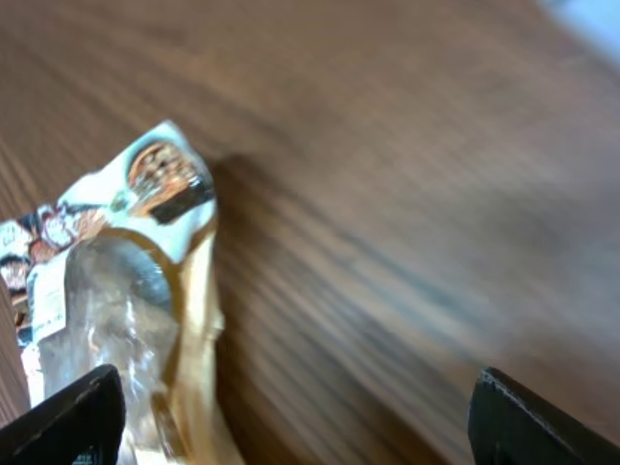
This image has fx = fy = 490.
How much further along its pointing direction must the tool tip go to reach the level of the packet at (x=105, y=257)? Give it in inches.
3.3 in ahead.
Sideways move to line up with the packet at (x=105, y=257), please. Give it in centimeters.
Something like 7.1 cm left.
